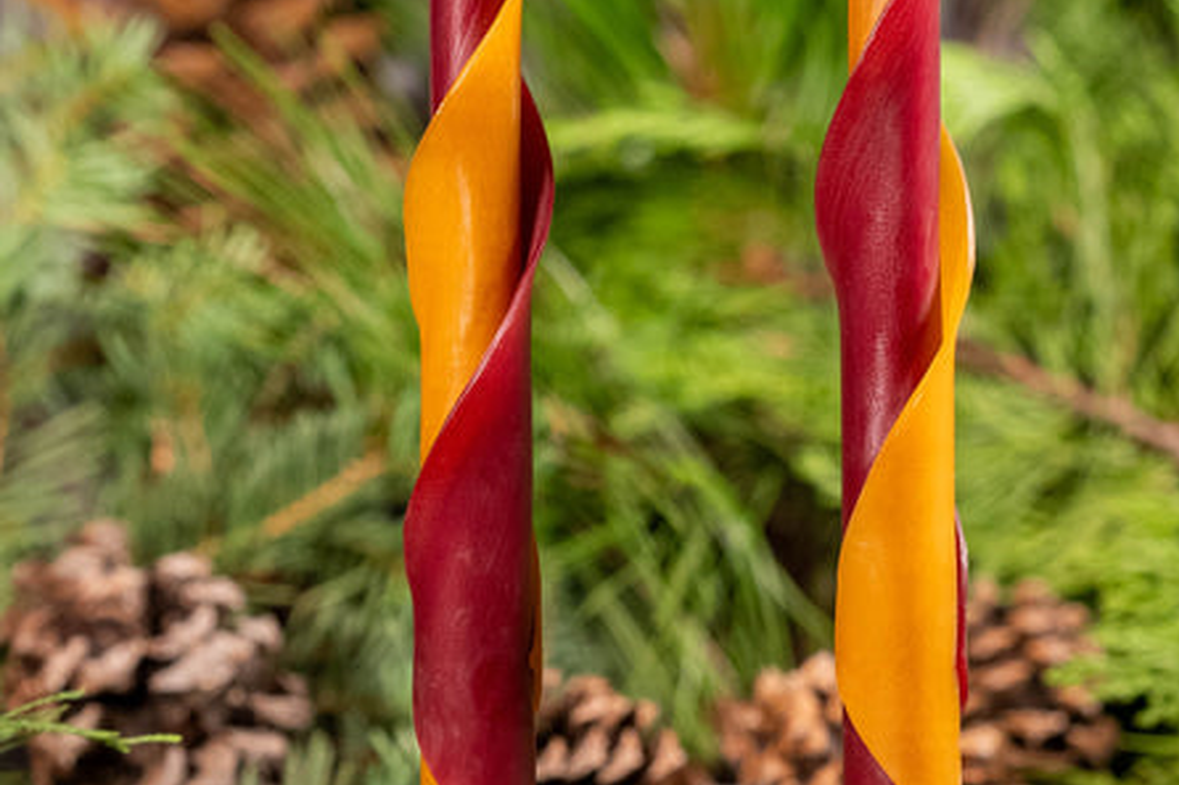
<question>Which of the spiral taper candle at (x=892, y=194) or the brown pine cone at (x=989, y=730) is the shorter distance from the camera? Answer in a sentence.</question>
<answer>Between the spiral taper candle at (x=892, y=194) and the brown pine cone at (x=989, y=730), the one closer to the camera is the spiral taper candle.</answer>
